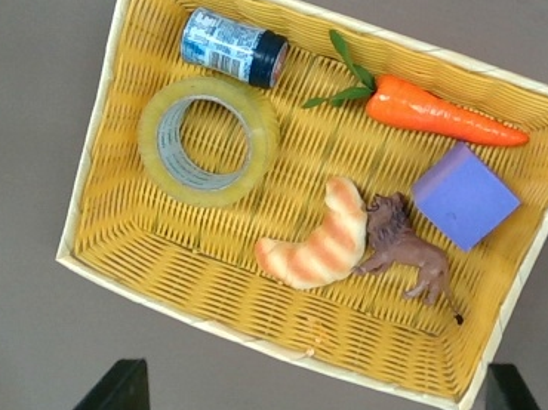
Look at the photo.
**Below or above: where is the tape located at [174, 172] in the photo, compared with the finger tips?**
above

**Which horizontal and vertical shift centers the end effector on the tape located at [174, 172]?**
5.8 in to the left / 0.7 in up

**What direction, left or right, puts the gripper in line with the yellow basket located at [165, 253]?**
left

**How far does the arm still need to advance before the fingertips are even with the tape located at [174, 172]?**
13.2 in

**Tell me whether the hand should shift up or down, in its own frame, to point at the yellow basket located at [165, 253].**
down

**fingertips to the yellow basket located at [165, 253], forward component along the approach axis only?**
14.8 in

